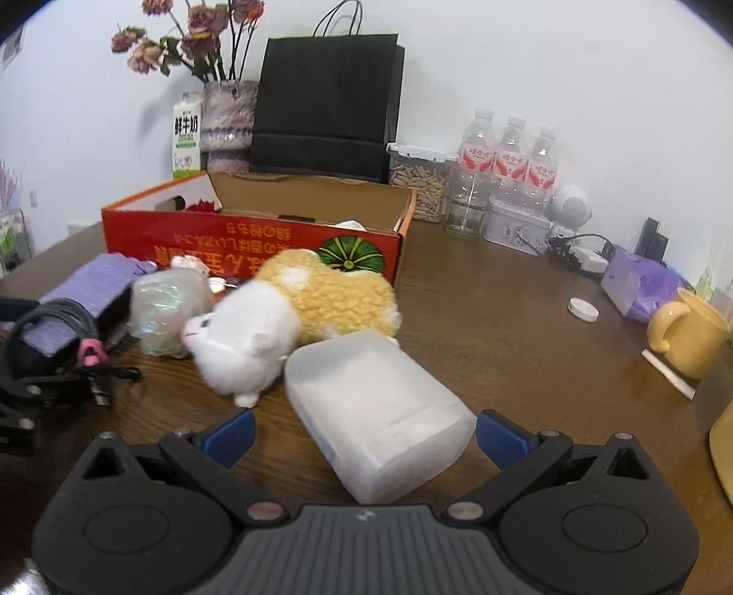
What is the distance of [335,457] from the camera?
126 millimetres

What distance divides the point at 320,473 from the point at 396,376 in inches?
2.59

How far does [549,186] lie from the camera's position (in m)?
0.521

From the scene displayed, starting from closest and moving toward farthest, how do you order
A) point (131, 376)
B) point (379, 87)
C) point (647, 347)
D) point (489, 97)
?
point (131, 376) → point (647, 347) → point (379, 87) → point (489, 97)

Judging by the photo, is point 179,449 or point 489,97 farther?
point 489,97

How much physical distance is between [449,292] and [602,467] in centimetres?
29.7

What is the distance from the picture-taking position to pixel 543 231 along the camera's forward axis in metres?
0.494

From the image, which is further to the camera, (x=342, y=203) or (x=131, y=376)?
(x=342, y=203)

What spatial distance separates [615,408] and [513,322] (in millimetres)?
131

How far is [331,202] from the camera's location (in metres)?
0.467

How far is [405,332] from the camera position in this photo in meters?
0.276

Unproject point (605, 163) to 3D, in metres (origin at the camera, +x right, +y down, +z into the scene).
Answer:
(0.480, -0.337, 0.500)

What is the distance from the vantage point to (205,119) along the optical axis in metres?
0.526

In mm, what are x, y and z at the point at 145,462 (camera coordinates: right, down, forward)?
(-58, 35, 71)

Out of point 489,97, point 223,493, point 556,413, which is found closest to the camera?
point 223,493

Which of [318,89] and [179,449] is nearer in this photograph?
[179,449]

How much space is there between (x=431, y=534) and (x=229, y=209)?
0.552m

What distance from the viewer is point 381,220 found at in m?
0.469

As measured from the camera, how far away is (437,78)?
1.669 feet

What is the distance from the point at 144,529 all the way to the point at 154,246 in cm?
32.4

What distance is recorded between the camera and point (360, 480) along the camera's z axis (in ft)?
0.377

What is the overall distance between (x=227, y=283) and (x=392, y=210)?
0.268 metres

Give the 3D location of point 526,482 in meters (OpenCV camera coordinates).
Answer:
(0.035, 0.033, 0.064)
